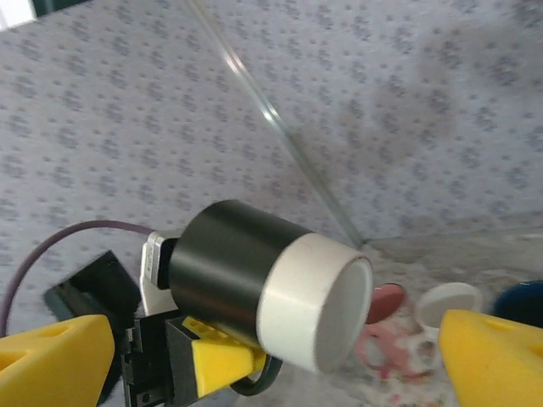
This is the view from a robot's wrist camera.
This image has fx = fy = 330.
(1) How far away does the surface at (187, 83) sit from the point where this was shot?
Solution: 86.7 centimeters
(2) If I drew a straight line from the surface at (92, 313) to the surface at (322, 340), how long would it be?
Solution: 21.7 centimeters
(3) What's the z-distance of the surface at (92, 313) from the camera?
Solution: 28.3 centimeters
